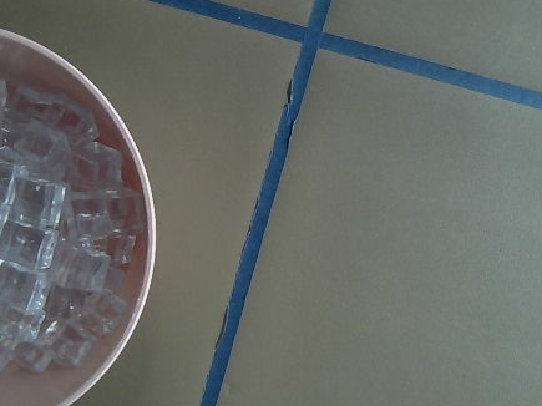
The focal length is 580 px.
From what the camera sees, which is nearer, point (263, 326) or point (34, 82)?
point (34, 82)

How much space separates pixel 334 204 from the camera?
0.369 m

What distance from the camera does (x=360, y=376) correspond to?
0.366 m

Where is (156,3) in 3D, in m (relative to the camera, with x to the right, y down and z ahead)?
(-0.073, -0.126, 0.370)

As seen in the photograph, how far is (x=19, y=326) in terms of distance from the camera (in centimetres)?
31.4

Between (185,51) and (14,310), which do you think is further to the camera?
(185,51)

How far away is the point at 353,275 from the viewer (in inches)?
14.47

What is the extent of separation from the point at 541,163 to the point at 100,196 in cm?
27.1

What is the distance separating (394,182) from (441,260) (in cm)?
5.8

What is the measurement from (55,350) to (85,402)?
6.5 cm

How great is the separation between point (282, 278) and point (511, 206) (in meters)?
0.152

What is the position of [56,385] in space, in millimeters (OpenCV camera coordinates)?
(-115, 98, 299)

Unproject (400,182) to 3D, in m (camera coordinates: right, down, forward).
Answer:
(0.082, -0.013, 0.370)

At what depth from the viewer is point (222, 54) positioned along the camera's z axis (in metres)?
0.370

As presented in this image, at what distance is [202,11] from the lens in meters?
0.370

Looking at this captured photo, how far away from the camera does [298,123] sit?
0.370m

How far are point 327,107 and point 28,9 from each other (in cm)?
20.0

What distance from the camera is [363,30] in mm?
372

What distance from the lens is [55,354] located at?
0.316 metres

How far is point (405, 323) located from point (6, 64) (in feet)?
0.912

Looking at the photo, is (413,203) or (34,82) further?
(413,203)
